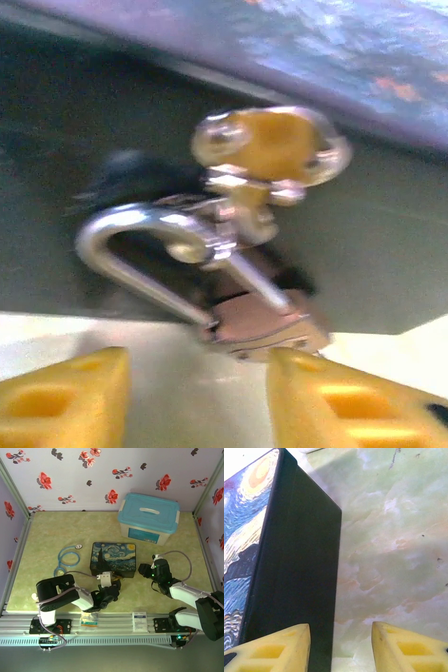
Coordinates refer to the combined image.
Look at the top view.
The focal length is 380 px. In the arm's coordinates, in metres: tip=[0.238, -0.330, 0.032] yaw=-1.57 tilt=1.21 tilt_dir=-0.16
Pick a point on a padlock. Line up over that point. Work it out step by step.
Padlock: at (260, 322)
Where the gripper would land: (171, 364)
Error right in the image ≈ 0.014 m
Error up in the image ≈ 0.005 m
Image right, in the arm's axes = (cos(yaw), sin(yaw)) = (cos(-1.57), sin(-1.57)) = (0.001, -1.000)
Image up, in the arm's axes = (-sin(yaw), cos(yaw)) = (1.000, 0.001)
Move = error right · image right + error up · image up = 0.014 · (0.001, -1.000) + 0.005 · (1.000, 0.001) = (0.005, -0.014) m
Target = tip + move = (0.238, -0.330) + (0.005, -0.014) = (0.243, -0.344) m
Distance to move = √(0.005² + (-0.014)²) = 0.015 m
Lined up before moving (within 0.02 m)? 0.015 < 0.02, so yes
